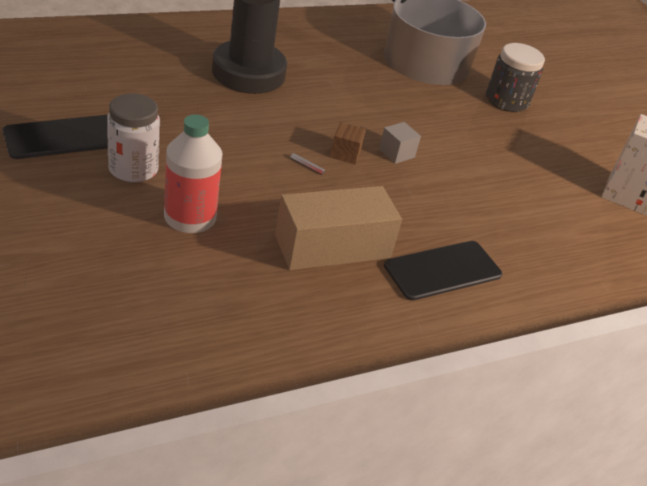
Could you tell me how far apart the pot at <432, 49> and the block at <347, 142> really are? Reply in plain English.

It comes to 311mm.

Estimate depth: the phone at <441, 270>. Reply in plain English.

1066mm from the camera.

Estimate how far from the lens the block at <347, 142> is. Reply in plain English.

Its depth is about 1203mm.

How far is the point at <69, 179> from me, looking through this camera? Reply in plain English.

1094mm.

